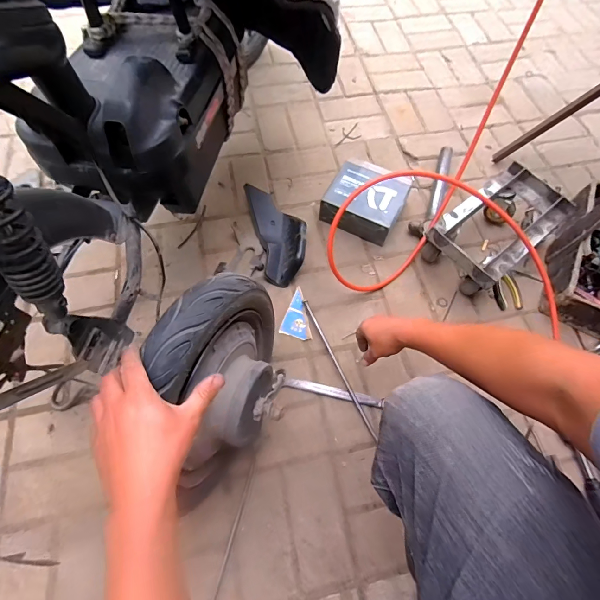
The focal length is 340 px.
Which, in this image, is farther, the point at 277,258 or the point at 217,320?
the point at 277,258

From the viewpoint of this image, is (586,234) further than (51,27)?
Yes

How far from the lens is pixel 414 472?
1.186ft

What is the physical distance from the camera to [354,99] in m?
1.07

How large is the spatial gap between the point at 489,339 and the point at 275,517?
48.5 cm

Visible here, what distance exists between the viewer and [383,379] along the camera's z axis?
2.381 ft

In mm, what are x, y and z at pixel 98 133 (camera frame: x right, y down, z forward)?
(-276, -228, 472)

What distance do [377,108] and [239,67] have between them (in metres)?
0.50

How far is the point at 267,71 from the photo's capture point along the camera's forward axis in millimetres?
1126

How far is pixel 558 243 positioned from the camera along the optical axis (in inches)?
30.95

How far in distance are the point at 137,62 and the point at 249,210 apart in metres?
0.41

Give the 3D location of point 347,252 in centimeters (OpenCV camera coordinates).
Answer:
(11.5, -11.7, 84.0)

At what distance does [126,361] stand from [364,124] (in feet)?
3.16

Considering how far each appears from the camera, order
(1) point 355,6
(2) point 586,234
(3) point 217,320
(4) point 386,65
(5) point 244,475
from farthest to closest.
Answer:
(1) point 355,6
(4) point 386,65
(2) point 586,234
(5) point 244,475
(3) point 217,320

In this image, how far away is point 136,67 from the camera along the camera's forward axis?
481 millimetres

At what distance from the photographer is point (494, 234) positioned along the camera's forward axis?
856 mm

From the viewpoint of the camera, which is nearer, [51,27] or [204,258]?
[51,27]

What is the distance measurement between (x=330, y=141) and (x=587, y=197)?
0.65 metres

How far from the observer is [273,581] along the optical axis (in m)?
0.57

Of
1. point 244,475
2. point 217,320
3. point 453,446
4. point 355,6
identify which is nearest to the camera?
point 453,446

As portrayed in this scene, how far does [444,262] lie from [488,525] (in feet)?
2.00

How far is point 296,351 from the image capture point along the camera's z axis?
738mm

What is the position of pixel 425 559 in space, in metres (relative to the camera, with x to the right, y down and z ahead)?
(0.121, 0.250, 0.332)
